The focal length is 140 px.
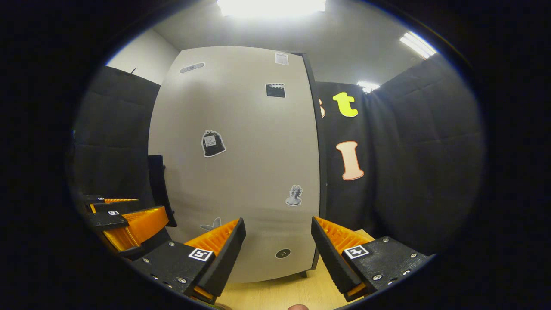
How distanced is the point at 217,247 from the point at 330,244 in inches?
3.58

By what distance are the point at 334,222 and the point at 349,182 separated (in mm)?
328

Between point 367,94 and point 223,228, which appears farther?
point 367,94

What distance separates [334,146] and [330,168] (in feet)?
0.585

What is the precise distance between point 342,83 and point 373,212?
130.1cm

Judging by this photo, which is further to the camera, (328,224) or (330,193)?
(330,193)

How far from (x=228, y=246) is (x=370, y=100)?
1.356m

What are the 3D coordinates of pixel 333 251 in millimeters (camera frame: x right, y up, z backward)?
(43, -78, -72)

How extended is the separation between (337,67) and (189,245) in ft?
5.628

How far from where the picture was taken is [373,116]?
0.868 m

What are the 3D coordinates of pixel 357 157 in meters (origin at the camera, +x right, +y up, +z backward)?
(0.589, 0.008, -0.860)

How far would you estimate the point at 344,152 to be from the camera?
2.883ft

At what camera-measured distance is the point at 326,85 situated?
40.11 inches

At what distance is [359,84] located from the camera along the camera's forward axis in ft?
3.310

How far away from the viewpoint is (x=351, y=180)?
2.700 feet

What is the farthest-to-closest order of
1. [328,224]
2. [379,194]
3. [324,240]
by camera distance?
[379,194] > [328,224] > [324,240]

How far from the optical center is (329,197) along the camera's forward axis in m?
0.803

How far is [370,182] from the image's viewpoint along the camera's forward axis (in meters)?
0.808

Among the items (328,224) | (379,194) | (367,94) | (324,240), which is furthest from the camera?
(367,94)

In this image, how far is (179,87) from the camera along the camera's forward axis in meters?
0.167

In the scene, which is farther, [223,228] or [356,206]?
[356,206]

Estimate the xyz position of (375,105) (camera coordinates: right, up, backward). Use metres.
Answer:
(0.837, 0.502, -0.843)

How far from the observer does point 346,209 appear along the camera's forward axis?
0.781 m
